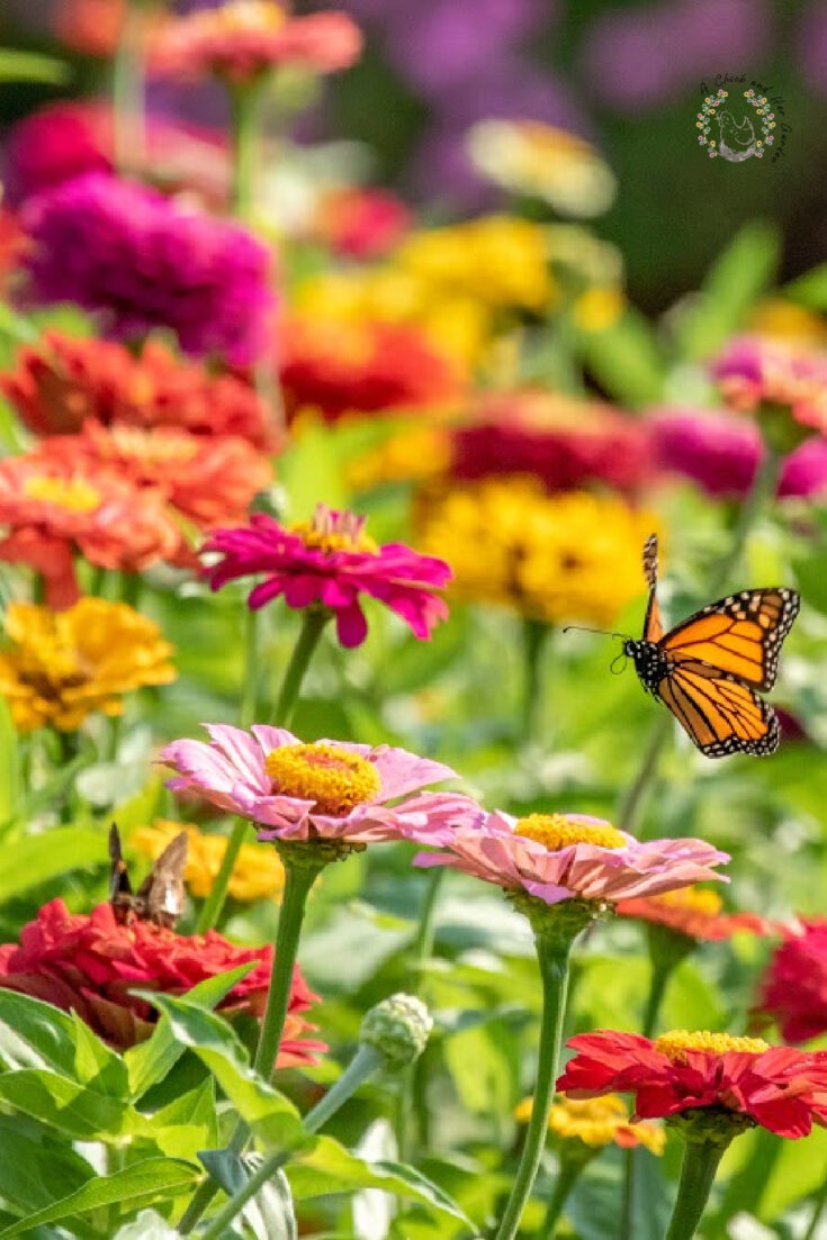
The distance from the camera to the blurred purple flower seen at (151,266) is 120.1 cm.
The distance from the green leaf seen at (363,1175) to the blurred purple flower seen at (151,266) is 49.6 cm.
Between the monarch butterfly and the green leaf seen at (363,1175), the object deeper in the scene is the monarch butterfly.
Between the pink zinnia seen at (320,786) and the monarch butterfly seen at (716,663), the distance is 26.4 cm.
The estimated depth of the pink zinnia seen at (320,786) from the camera is 81.4 cm.
Measured from the camera, the point at (578,874) is 81.9 cm away.
Of the point at (359,950) and the point at (228,784), the one nearer the lens is the point at (228,784).
